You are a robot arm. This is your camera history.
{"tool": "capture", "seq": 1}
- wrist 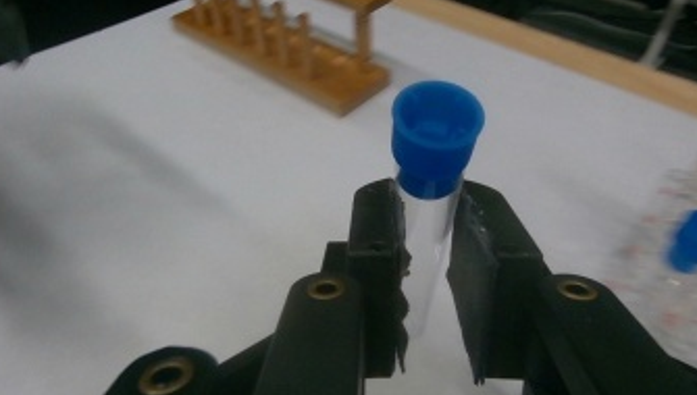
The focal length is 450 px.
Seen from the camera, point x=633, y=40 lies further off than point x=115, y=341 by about 1384mm.
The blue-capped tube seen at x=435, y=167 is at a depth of 69mm.
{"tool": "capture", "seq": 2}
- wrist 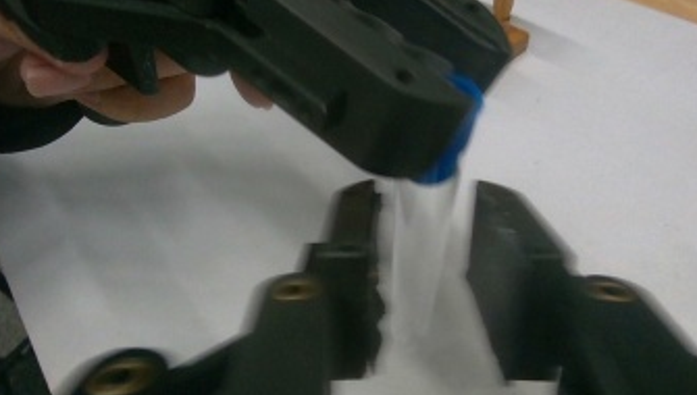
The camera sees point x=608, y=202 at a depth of 248mm.
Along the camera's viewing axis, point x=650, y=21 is 363mm out.
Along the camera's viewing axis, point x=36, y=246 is 268mm out.
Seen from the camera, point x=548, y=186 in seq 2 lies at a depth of 261mm.
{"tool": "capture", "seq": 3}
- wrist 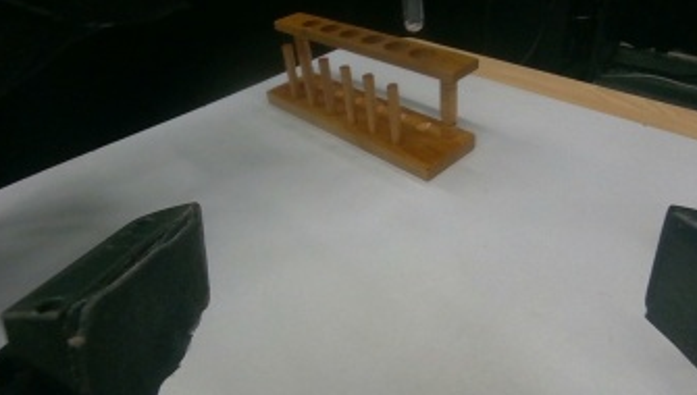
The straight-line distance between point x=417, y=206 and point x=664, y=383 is 194mm.
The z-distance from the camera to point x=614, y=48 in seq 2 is 343mm.
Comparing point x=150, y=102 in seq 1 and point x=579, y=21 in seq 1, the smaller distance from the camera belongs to point x=150, y=102 in seq 1.
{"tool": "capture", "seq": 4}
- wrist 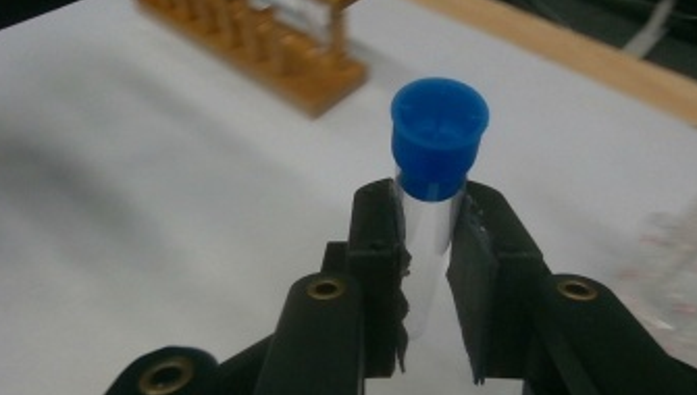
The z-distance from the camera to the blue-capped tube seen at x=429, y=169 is 70mm.
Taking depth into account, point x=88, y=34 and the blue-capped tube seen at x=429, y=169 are 459mm apart.
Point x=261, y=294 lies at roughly 265mm from the camera.
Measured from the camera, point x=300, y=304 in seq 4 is 67mm away.
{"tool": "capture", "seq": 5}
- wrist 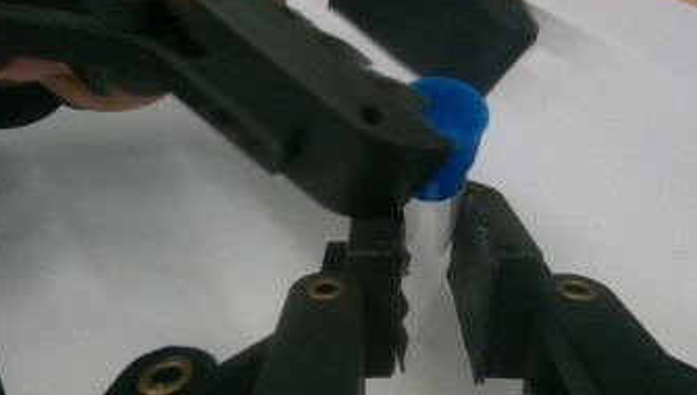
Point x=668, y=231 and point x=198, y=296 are 246mm apart.
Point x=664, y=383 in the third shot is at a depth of 221mm.
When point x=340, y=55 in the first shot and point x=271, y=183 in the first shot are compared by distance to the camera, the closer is point x=271, y=183 in the first shot.
